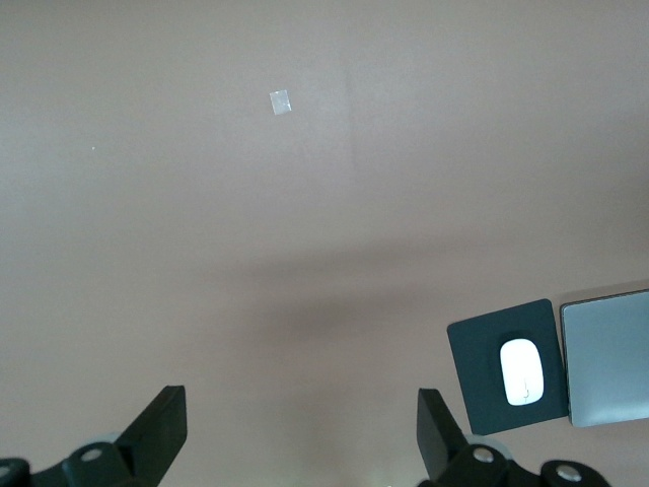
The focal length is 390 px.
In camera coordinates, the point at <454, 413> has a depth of 0.636 meters.
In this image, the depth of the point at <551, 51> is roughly 0.523 meters.
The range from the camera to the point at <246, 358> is 0.626 meters.
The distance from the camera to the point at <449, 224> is 0.575 meters.
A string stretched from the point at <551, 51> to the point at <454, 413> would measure 0.553 meters.
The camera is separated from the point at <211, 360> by 0.628 meters.
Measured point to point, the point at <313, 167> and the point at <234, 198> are 0.124 meters apart.
